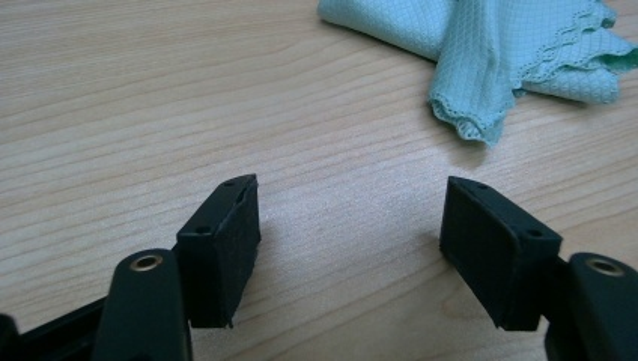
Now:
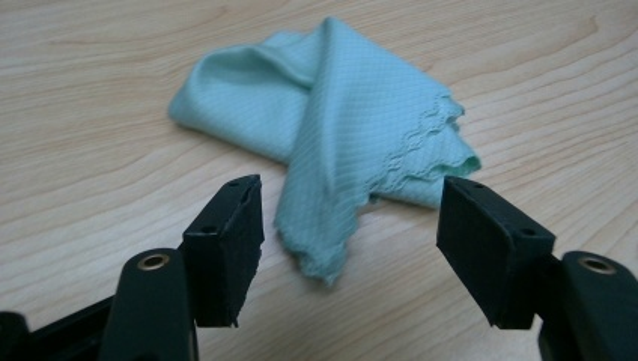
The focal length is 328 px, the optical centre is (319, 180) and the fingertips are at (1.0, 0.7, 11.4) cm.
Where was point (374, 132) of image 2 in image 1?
[527, 26]
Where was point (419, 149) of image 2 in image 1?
[574, 44]
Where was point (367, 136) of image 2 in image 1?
[520, 29]
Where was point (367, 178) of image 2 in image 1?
[521, 65]
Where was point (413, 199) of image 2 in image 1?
[565, 90]
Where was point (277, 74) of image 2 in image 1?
out of view
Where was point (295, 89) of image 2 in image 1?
out of view
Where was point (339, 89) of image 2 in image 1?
out of view
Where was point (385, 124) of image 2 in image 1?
[538, 20]
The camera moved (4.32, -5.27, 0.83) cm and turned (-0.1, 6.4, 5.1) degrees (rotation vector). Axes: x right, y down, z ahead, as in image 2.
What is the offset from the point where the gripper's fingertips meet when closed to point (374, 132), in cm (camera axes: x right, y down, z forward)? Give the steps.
Match in image 1: (527, 26)
Lens distortion: small
Without the rotation = (527, 26) rotated by (0.1, -6.4, -5.1) degrees = (466, 19)
Shift in y = 19 - 132 = -113 px
Pixels from centre = 19 - 180 = -161 px
Depth = (focal length * move down - pixels from centre * move ahead) / shift = (328 * (-5.27) - (-161) * 0.83) / (-113) = (-1728.56 - (-133.63)) / (-113) = -1594.93 / (-113) = 14.1 cm
Right of the camera = (x - centre x) * depth / focal length = (374 - 319) * 14.1 / 328 = 2.4 cm
Down from the camera = (y - centre y) * depth / focal length = (132 - 180) * 14.1 / 328 = -2.1 cm
From the fingertips = (right, down, depth) - fingertips = (2.4, -2.1, 14.1) - (1.0, 0.7, 11.4) = (1.4, -2.8, 2.7) cm
Would closing now pinch that exact spot? no
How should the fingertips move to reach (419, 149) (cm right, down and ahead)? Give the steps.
Match in image 1: (574, 44)
Lens distortion: small
Without the rotation = (574, 44) rotated by (0.1, -6.4, -5.1) degrees = (508, 34)
Shift in y = 34 - 149 = -115 px
Pixels from centre = 34 - 180 = -146 px
Depth = (focal length * move down - pixels from centre * move ahead) / shift = (328 * (-5.27) - (-146) * 0.83) / (-115) = (-1728.56 - (-121.18)) / (-115) = -1607.38 / (-115) = 14.0 cm
Right of the camera = (x - centre x) * depth / focal length = (419 - 319) * 14.0 / 328 = 4.3 cm
Down from the camera = (y - centre y) * depth / focal length = (149 - 180) * 14.0 / 328 = -1.3 cm
From the fingertips = (right, down, depth) - fingertips = (4.3, -1.3, 14.0) - (1.0, 0.7, 11.4) = (3.3, -2.0, 2.6) cm
Would closing now pinch that exact spot? no
